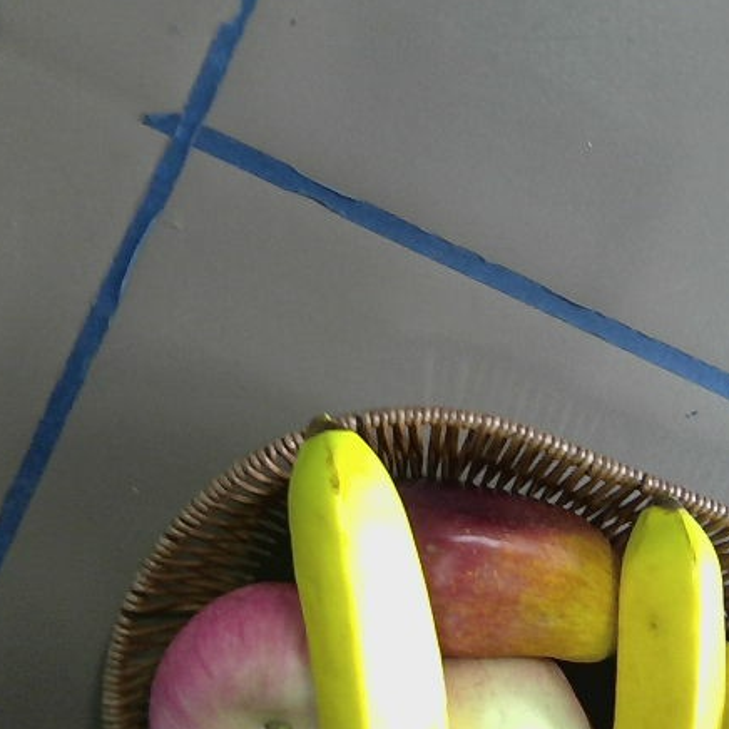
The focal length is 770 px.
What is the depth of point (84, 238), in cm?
31.6
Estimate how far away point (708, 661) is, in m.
0.253
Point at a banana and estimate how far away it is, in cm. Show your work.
Pixel: (669, 629)
Endpoints: (617, 648), (724, 658)
Span in pixels = sqrt((724 - 617)**2 + (658 - 648)**2) = 107 px
Actual span ~ 3.4 cm
Distance = focal length * actual span / span in pixels = 770 * 3.4 / 107 = 24.5 cm
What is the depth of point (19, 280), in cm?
31.6
